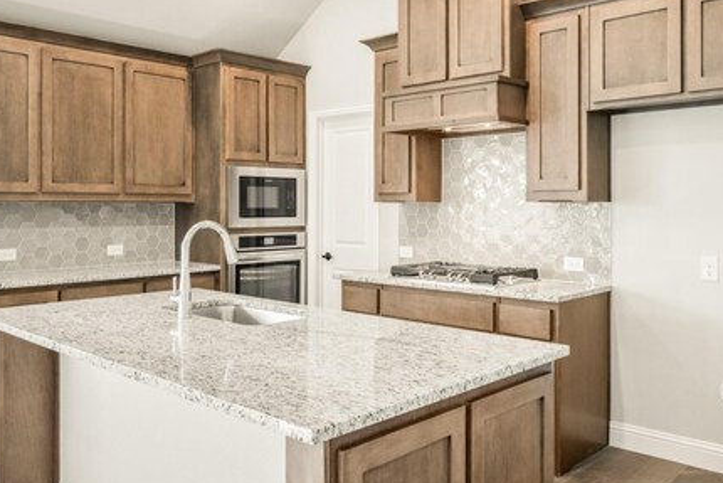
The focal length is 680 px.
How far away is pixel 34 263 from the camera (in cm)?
467

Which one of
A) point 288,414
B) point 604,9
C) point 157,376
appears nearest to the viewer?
point 288,414

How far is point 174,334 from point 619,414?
8.76 ft

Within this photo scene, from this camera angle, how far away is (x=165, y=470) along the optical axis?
7.67 ft

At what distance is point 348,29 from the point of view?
519cm

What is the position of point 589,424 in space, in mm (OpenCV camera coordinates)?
(1211, 970, 3678)

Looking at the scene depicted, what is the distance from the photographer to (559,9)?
3618mm

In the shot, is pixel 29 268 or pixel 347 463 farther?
pixel 29 268

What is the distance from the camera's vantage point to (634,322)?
378 centimetres

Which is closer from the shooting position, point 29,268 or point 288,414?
point 288,414

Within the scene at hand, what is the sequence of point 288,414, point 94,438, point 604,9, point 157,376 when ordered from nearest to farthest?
point 288,414
point 157,376
point 94,438
point 604,9

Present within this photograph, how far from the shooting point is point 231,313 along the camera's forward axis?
9.79ft

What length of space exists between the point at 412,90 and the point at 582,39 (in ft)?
3.37

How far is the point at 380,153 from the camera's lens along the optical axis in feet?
15.2

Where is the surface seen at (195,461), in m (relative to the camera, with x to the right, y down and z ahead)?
(-0.53, 0.70, 2.20)

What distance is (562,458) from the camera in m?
3.44

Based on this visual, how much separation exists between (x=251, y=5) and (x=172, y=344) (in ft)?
11.7

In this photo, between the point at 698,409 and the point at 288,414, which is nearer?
the point at 288,414

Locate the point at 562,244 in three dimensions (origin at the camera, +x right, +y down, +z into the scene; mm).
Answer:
(1185, 17, 4020)

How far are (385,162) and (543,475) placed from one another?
9.09 ft

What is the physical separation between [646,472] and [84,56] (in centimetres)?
422

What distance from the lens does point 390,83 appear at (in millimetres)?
4548

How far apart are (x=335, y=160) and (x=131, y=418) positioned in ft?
10.7
